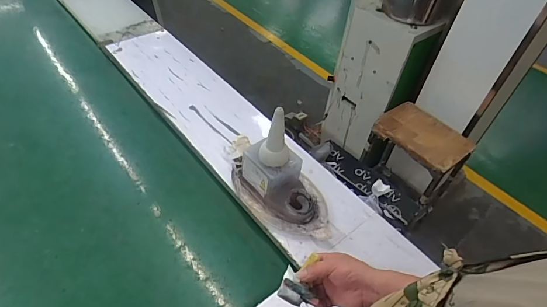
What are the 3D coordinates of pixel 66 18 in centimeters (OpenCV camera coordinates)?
(-93.7, -60.9, 159.2)

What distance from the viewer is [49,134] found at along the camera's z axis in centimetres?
110.2

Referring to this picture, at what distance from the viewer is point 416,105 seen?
156.4 centimetres

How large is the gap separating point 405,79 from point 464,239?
95.0 cm

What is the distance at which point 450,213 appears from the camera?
2037 mm

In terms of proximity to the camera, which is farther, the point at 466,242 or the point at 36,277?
the point at 466,242

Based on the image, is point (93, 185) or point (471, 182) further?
point (471, 182)

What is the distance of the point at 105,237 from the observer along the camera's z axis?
2.797 feet

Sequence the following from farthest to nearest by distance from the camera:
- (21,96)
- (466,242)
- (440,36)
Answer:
(466,242) → (440,36) → (21,96)

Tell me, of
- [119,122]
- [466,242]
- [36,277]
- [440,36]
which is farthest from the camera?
[466,242]

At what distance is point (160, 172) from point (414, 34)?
1.096 meters

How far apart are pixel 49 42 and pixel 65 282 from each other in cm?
124.1

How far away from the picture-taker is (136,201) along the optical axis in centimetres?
94.4

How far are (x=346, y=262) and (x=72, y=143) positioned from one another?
922 mm

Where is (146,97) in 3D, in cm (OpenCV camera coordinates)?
(-43.7, -19.5, 121.5)

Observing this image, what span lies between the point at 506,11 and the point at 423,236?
107.4 cm

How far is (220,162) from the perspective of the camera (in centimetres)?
98.0

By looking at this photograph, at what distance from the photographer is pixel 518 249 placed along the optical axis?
6.096 ft

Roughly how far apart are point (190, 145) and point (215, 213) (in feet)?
0.805

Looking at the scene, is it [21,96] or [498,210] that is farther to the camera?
[498,210]

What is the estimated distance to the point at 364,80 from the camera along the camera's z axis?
1618 mm

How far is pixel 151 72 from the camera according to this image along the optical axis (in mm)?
1268

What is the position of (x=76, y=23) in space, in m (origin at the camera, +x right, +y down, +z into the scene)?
(-0.866, -0.575, 1.551)
